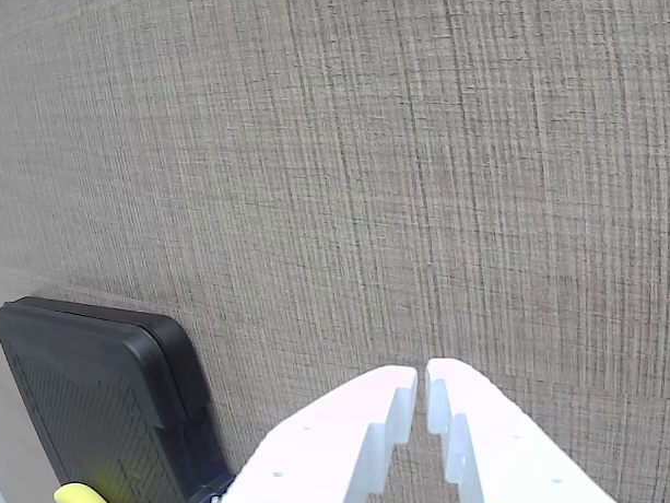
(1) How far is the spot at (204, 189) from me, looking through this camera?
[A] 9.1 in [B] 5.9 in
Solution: [B]
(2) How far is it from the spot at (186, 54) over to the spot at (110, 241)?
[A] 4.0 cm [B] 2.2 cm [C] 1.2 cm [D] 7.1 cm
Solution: [D]
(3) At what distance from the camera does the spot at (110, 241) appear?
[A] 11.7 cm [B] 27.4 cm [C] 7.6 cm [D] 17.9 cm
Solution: [D]
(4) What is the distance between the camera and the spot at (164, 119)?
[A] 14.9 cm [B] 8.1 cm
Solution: [A]
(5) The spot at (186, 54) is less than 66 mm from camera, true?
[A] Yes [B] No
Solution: [B]
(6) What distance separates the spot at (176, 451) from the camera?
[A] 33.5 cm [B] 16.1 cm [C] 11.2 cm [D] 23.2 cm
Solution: [B]
